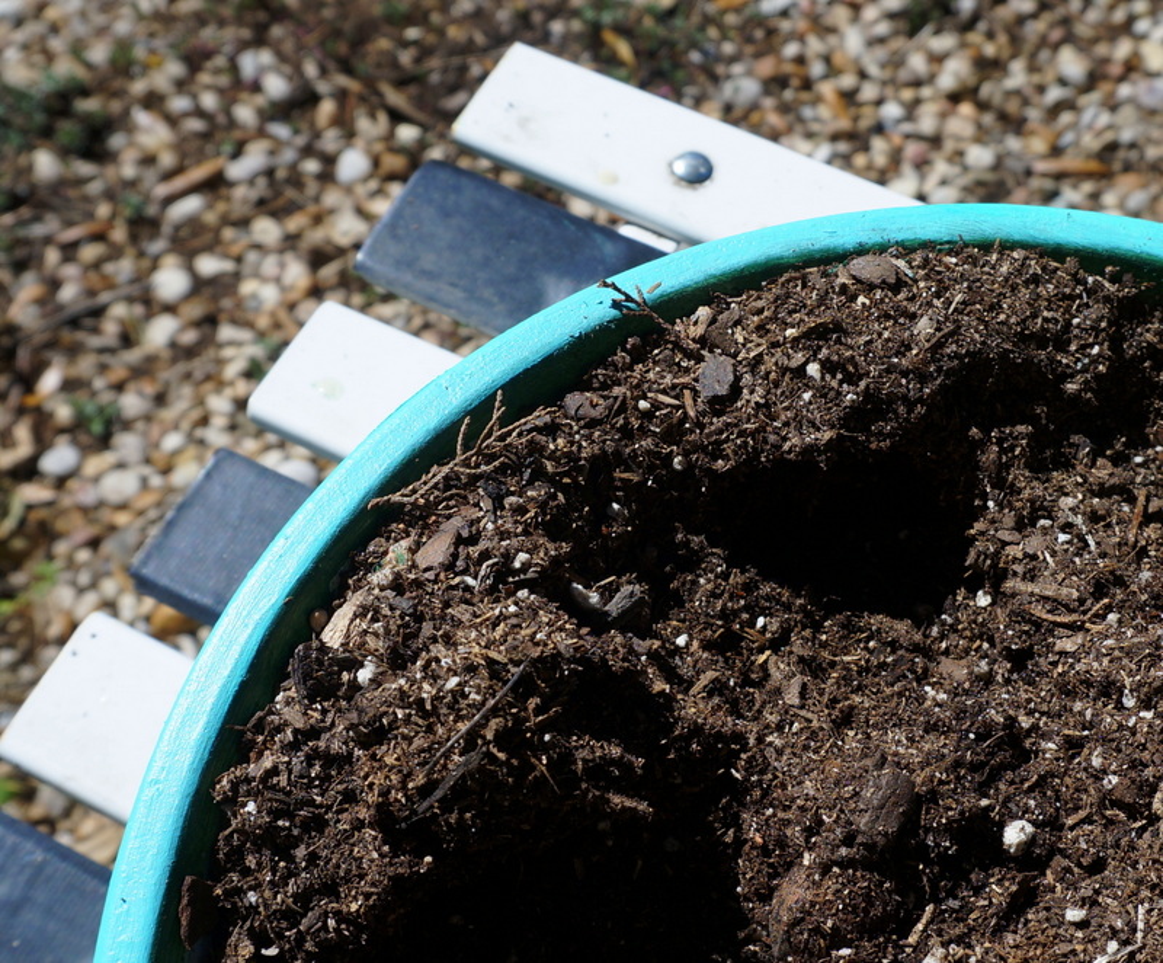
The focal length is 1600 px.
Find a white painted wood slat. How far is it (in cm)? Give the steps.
Location: (644, 149)
Edge pixels: (470, 105), (915, 201)
Size in pixels = √((915 - 470)² + (201 - 105)²) = 455 px
True size ≈ 15.6 cm
Depth = focal length · true size / size in pixels = 1600 · 15.6 / 455 = 54.9 cm
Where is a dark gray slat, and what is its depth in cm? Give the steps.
Location: (489, 249)
Edge pixels: (367, 240), (660, 255)
Size in pixels = √((660 - 367)² + (255 - 240)²) = 293 px
True size ≈ 10.0 cm
Depth = focal length · true size / size in pixels = 1600 · 10.0 / 293 = 54.6 cm
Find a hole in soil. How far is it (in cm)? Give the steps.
Location: (852, 531)
Edge pixels: (710, 505), (968, 546)
Size in pixels = √((968 - 710)² + (546 - 505)²) = 261 px
True size ≈ 7.6 cm
Depth = focal length · true size / size in pixels = 1600 · 7.6 / 261 = 46.6 cm
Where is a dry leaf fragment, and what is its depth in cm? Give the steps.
Location: (1070, 166)
Edge pixels: (1029, 166), (1109, 168)
Size in pixels = √((1109 - 1029)² + (168 - 166)²) = 80 px
True size ≈ 3.7 cm
Depth = focal length · true size / size in pixels = 1600 · 3.7 / 80 = 74.0 cm
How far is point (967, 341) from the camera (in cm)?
43.9
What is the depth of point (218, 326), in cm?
75.4
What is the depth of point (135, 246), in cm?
77.0
